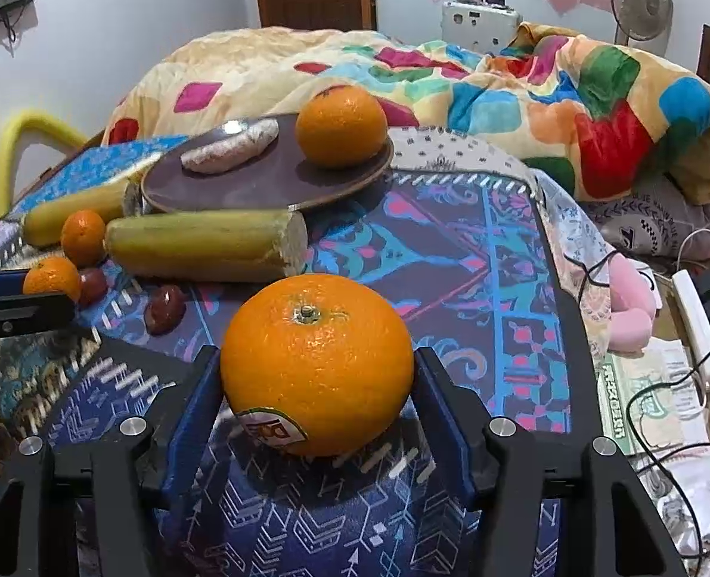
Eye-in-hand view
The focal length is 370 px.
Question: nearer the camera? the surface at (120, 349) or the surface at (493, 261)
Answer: the surface at (120, 349)

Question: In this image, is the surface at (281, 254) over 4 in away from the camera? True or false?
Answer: true

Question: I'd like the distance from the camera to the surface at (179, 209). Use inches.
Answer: 8.4 in

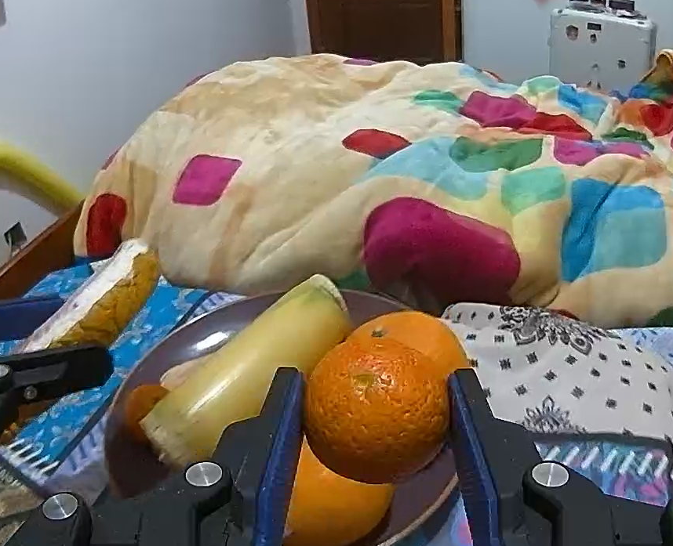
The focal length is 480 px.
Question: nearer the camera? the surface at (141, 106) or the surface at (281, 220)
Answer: the surface at (281, 220)

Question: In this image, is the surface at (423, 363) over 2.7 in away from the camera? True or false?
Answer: true

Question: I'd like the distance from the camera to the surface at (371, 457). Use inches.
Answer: 3.8 in

